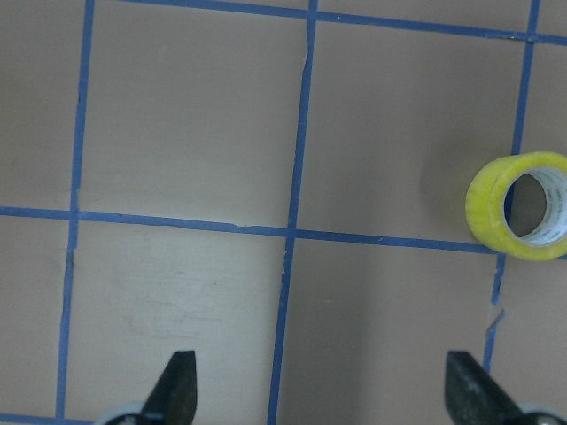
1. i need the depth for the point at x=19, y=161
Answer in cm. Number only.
44.1
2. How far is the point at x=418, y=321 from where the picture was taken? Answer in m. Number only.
0.476
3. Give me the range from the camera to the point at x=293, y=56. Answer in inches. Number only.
17.1
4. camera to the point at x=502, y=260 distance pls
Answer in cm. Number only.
47.0
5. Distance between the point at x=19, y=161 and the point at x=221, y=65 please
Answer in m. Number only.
0.239
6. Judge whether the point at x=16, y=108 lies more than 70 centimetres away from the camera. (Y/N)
N
